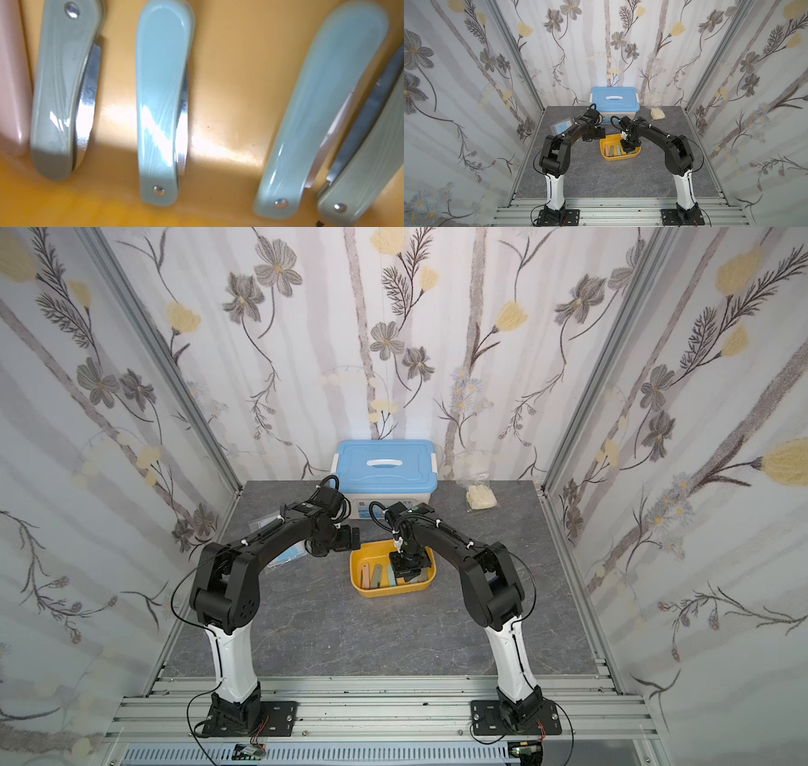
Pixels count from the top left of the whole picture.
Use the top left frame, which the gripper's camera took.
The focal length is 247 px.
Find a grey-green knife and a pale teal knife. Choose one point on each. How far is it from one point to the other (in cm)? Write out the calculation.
Grey-green knife: pixel (61, 84), depth ≈ 11.3 cm
Pale teal knife: pixel (161, 98), depth ≈ 10.6 cm
Difference across the image ≈ 4.8 cm
Depth difference = 11.3 − 10.6 = 0.7 cm
Distance = √(difference across the image² + depth difference²) = √(4.8² + 0.7²) = 4.9 cm
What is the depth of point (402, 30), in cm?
9.2
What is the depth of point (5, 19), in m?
0.105
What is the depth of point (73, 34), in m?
0.102
